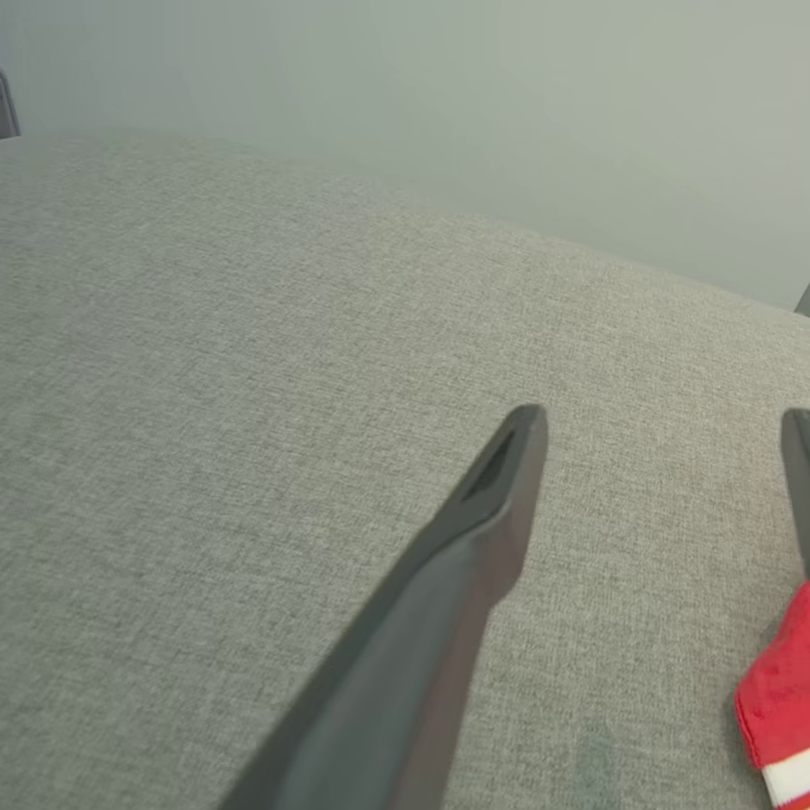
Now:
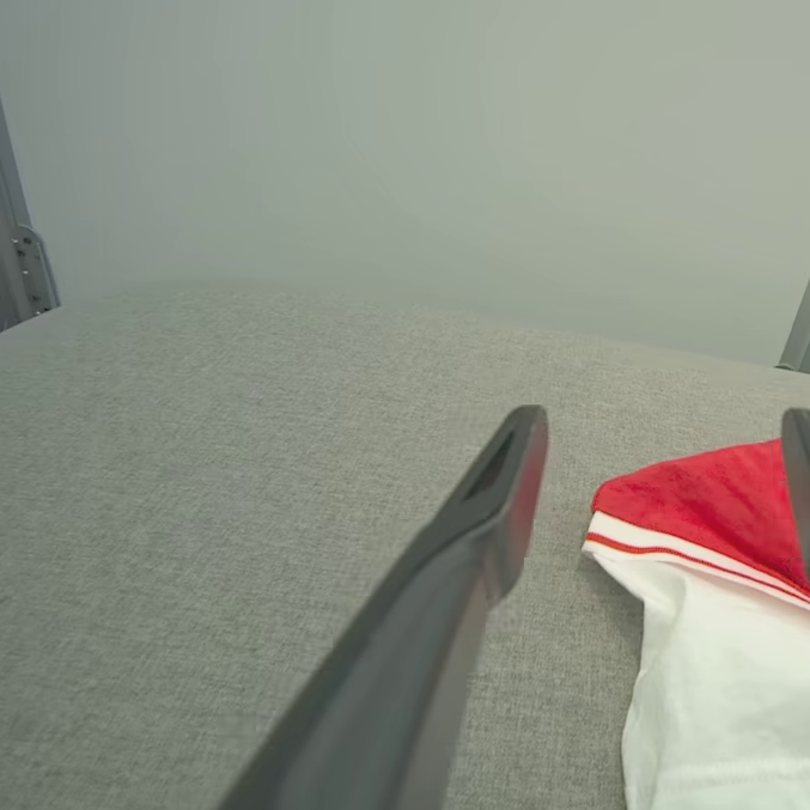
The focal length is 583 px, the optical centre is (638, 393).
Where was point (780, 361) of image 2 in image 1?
[800, 303]
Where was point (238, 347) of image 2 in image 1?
[185, 207]
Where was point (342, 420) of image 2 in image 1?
[295, 306]
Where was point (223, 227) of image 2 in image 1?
[204, 83]
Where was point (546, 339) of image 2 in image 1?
[548, 246]
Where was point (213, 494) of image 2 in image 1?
[122, 375]
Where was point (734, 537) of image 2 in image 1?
moved
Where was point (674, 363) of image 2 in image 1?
[689, 292]
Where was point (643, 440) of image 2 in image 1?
[646, 374]
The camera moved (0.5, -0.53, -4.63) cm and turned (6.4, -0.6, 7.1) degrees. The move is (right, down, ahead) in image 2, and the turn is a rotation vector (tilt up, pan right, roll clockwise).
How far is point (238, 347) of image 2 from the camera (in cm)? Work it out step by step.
Match in image 1: (185, 207)
Lens distortion: too large to triangulate
Estimated depth ≈ 34.0 cm
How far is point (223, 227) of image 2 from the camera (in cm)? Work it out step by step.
Match in image 1: (204, 83)
Lens distortion: too large to triangulate
Estimated depth ≈ 70.2 cm
